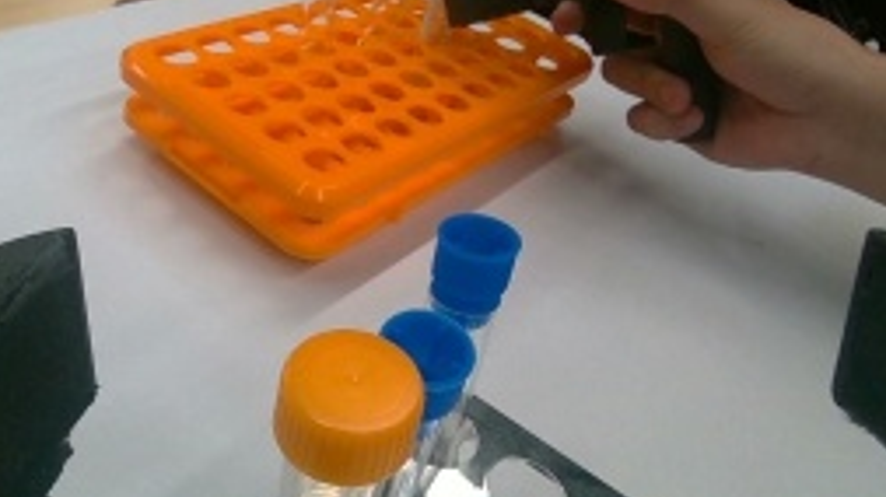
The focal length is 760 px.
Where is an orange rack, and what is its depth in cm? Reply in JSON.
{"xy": [327, 117], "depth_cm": 32.7}
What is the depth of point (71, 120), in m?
0.358
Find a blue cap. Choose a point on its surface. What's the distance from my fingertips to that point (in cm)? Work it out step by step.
Where the fingertips would meet: at (449, 255), depth ≈ 11.2 cm
Blue cap: at (478, 250), depth ≈ 15.0 cm
Forward = object depth - fingertip depth = 15.0 - 11.2 = 3.8 cm
Right of the fingertips ≈ 0.9 cm
Down from the fingertips ≈ 0.0 cm
Straight-line distance = sqrt(forward^2 + right^2 + down^2) = sqrt(3.8^2 + 0.9^2 + 0.0^2) = 3.9 cm
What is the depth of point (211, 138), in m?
0.302
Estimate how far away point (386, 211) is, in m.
0.331
